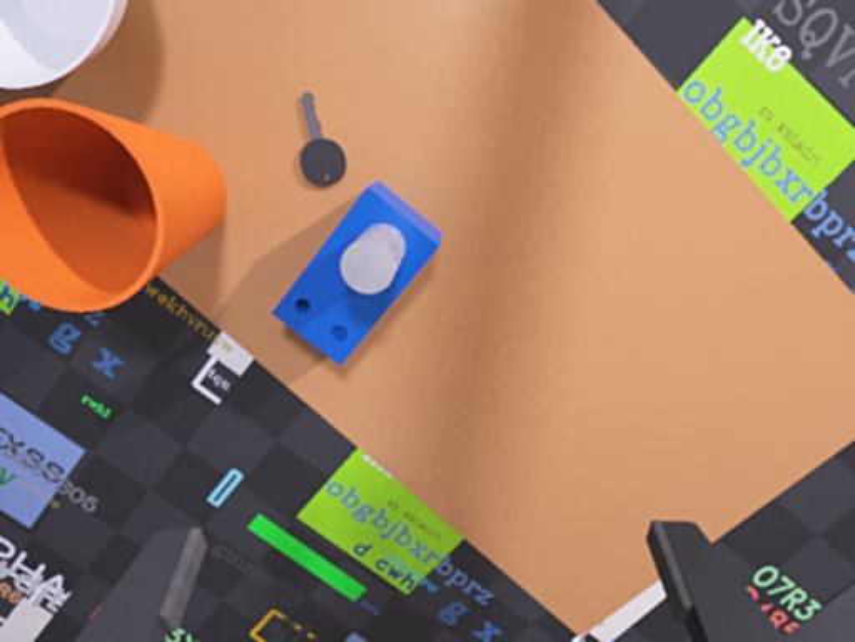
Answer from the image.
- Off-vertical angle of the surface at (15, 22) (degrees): 32
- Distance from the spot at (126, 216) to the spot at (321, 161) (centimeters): 12.1
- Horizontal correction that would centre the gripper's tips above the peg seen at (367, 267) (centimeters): 4.2
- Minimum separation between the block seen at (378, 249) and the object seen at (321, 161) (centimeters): 1.8
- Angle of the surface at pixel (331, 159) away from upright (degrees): 90
